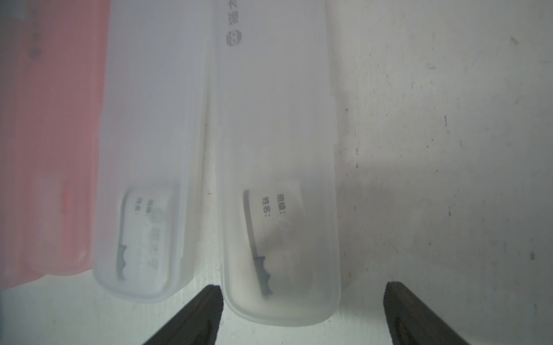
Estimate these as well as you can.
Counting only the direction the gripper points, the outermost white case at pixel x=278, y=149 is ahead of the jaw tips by 2.1 in.
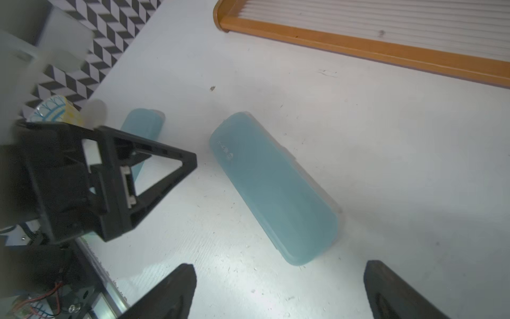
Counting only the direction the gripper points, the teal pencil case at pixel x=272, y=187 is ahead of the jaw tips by 5.3 in.
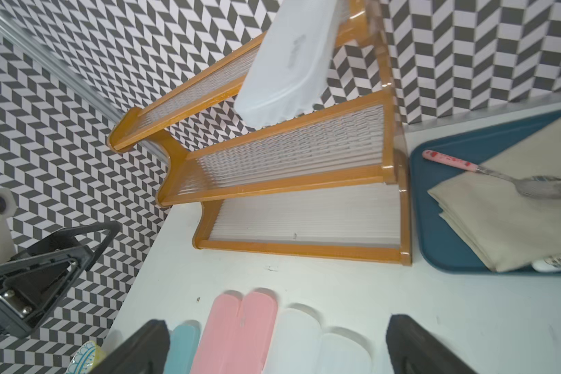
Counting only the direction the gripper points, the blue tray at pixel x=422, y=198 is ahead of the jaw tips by 10.3 in.
